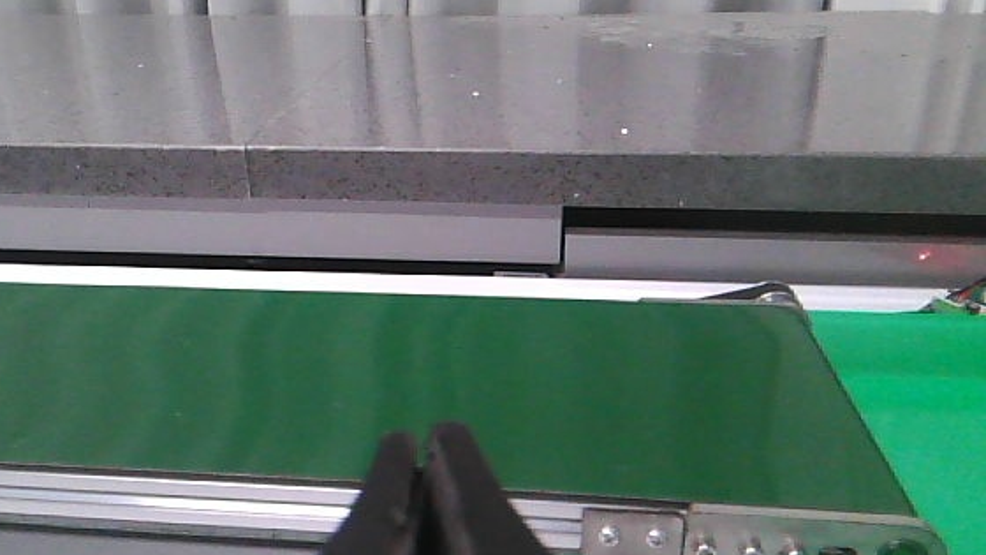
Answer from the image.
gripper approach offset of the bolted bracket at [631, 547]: 6 in.
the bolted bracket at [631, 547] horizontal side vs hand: Right.
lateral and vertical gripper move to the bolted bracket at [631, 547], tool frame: Right 3 in; down 5 in.
